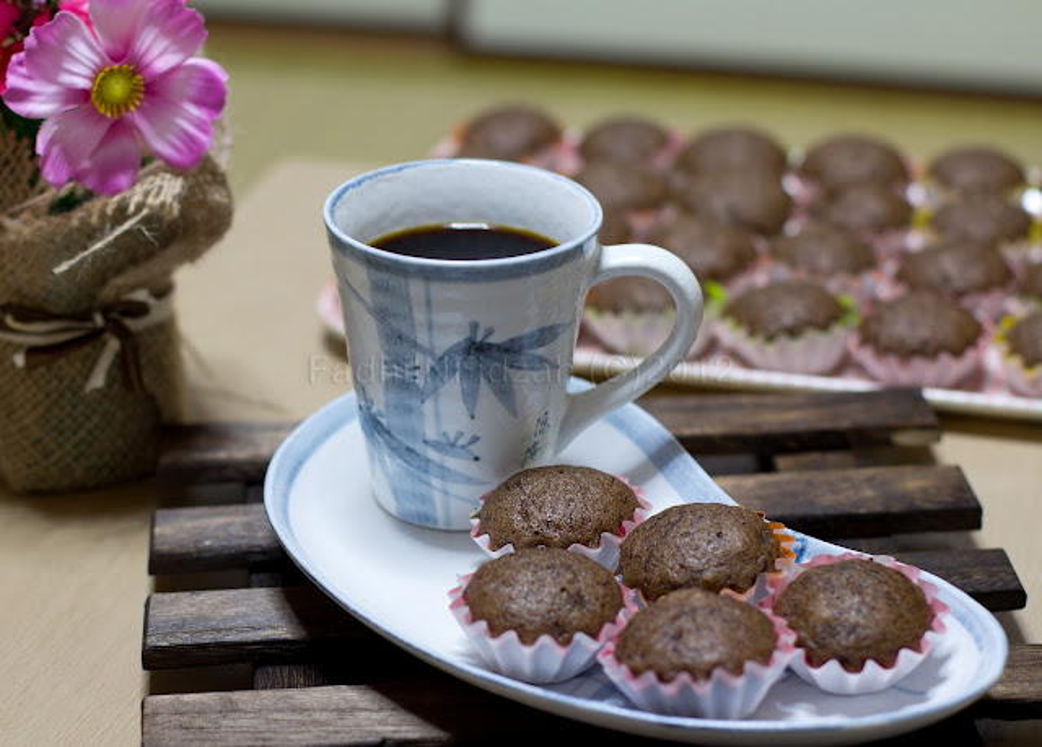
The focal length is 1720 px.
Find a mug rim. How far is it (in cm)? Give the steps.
Position in the image: (456, 262)
Edge pixels: (323, 214), (603, 217)
Span in the image = sqrt((603 - 323)**2 + (217 - 214)**2) = 280 px
Physical span ~ 8.5 cm
Distance = focal length * physical span / span in the image = 1720 * 8.5 / 280 = 52.2 cm
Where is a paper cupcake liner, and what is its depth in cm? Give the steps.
Position in the image: (707, 690)
Edge pixels: (619, 689), (783, 672)
Span in the image = sqrt((783 - 619)**2 + (689 - 672)**2) = 165 px
Physical span ~ 4.3 cm
Distance = focal length * physical span / span in the image = 1720 * 4.3 / 165 = 44.8 cm
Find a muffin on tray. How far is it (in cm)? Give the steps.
Position in the image: (699, 655)
Edge pixels: (598, 659), (792, 651)
Span in the image = sqrt((792 - 598)**2 + (659 - 651)**2) = 194 px
Physical span ~ 5.1 cm
Distance = focal length * physical span / span in the image = 1720 * 5.1 / 194 = 45.2 cm
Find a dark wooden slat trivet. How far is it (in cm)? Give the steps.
Position in the image: (324, 622)
Edge pixels: (148, 635), (1015, 576)
Span in the image = sqrt((1015 - 148)**2 + (635 - 576)**2) = 869 px
Physical span ~ 26.1 cm
Distance = focal length * physical span / span in the image = 1720 * 26.1 / 869 = 51.7 cm
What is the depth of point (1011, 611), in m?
0.548
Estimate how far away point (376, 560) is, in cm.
52.6
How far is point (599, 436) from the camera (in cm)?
58.0
